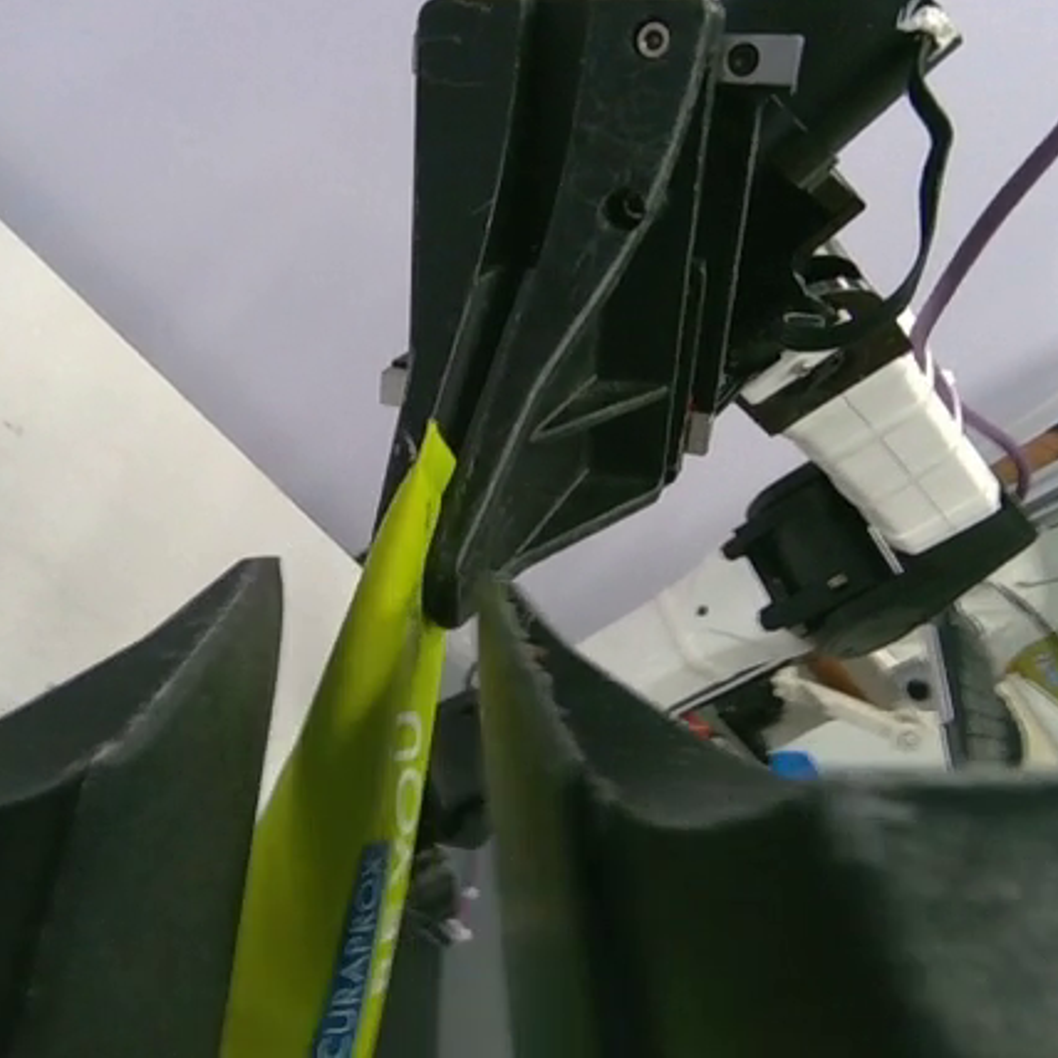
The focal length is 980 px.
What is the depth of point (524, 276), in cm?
19.0
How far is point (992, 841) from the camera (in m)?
0.031
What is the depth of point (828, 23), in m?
0.244
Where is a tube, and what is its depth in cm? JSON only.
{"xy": [348, 858], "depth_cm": 14.4}
